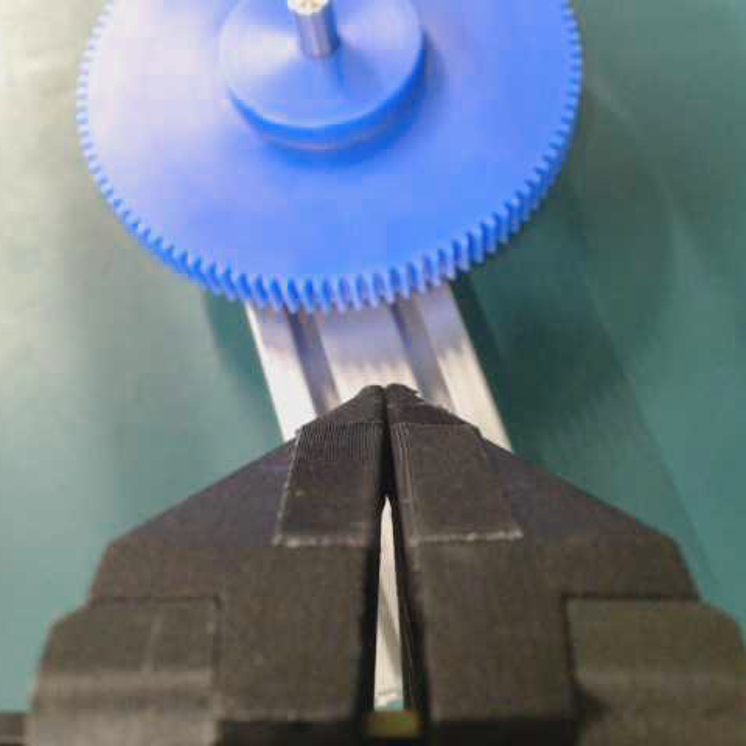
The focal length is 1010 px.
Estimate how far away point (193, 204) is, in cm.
28.3
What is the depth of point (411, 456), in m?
0.122
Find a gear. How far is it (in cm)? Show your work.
Pixel: (341, 173)
Endpoints: (86, 155), (563, 155)
Size in pixels = 563 - 86 = 477 px
Physical size ~ 13.6 cm
Depth = focal length * physical size / size in pixels = 1010 * 13.6 / 477 = 28.8 cm
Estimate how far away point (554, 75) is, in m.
0.289
